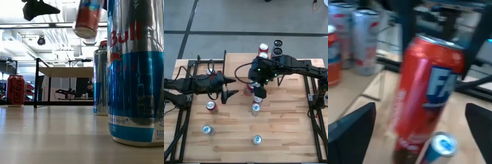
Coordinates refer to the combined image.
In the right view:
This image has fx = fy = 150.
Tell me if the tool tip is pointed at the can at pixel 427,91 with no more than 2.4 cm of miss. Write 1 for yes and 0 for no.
1

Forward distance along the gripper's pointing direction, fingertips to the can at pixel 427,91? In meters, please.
It's 0.044 m.

